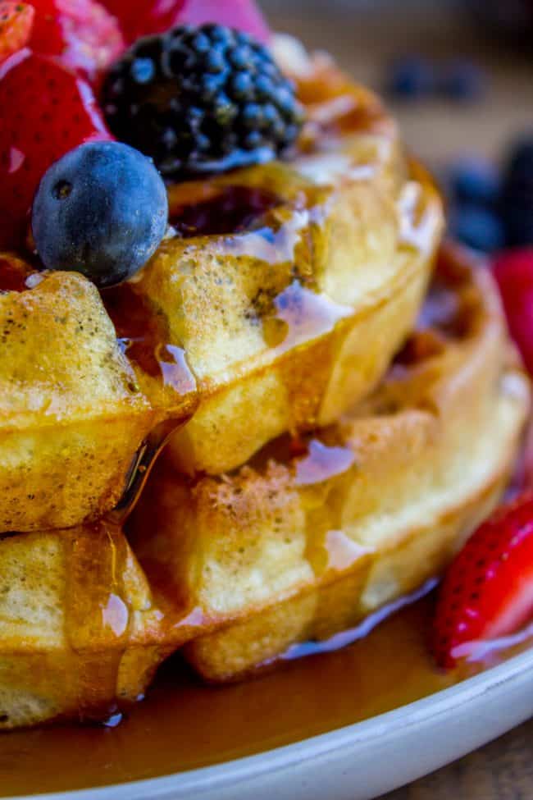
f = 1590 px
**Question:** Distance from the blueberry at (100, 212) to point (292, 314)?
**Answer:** 1.2 in

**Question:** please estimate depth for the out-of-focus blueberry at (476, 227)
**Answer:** 14.1 in

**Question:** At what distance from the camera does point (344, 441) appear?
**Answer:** 8.0 in

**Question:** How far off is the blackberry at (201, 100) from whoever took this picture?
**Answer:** 7.5 in

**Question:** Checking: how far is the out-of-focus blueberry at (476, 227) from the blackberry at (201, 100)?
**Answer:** 7.0 in

